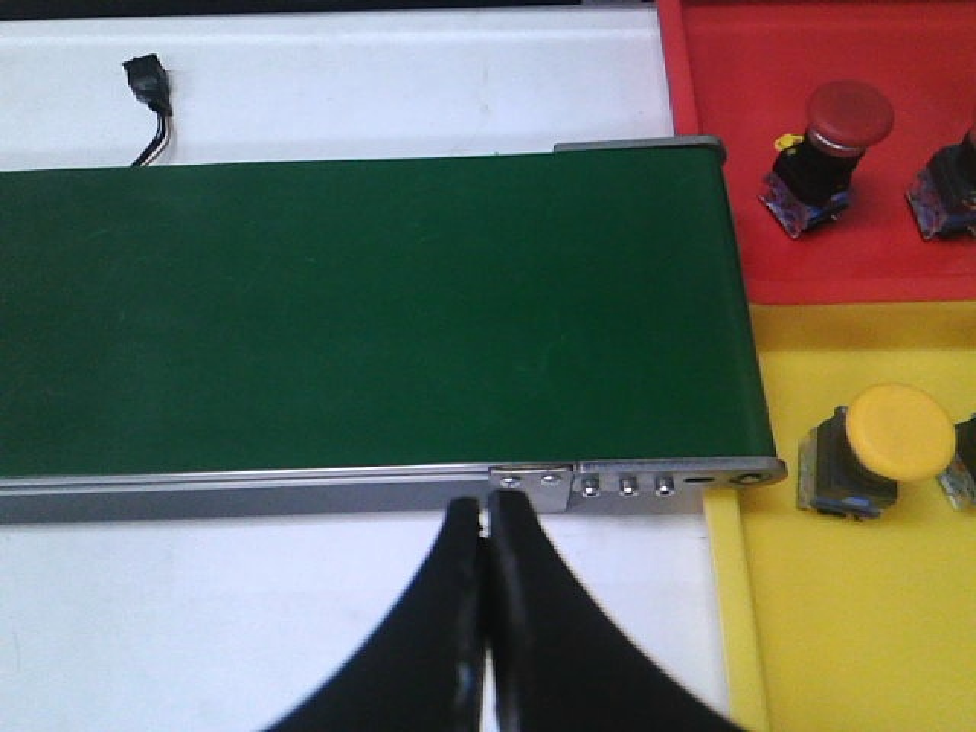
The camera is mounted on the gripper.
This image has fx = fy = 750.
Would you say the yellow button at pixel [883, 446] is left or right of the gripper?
right
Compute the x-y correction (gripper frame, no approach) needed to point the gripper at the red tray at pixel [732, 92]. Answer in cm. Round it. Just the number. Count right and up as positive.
(+14, +6)
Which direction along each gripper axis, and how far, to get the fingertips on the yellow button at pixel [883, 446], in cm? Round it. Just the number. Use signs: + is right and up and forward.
(+14, -6, +15)
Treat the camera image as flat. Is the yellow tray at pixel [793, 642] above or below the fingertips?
below
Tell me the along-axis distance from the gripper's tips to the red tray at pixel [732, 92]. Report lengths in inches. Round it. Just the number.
15
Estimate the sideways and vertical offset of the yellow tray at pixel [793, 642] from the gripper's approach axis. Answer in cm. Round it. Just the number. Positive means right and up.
(+13, -16)
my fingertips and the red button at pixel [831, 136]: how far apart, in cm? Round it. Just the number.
30
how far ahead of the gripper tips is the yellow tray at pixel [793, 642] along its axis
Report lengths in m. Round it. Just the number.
0.16
